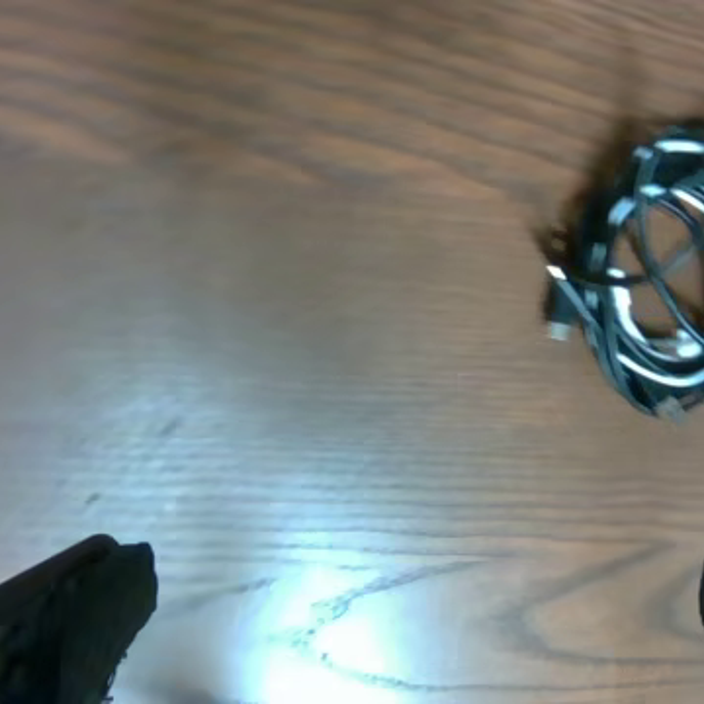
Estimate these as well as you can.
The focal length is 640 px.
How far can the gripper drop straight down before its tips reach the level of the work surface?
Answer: Around 19.7 cm
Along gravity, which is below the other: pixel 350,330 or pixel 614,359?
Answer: Pixel 350,330
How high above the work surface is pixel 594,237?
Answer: Around 2.0 cm
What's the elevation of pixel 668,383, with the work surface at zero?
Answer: Around 2.6 cm
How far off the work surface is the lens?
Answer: Around 28.1 cm
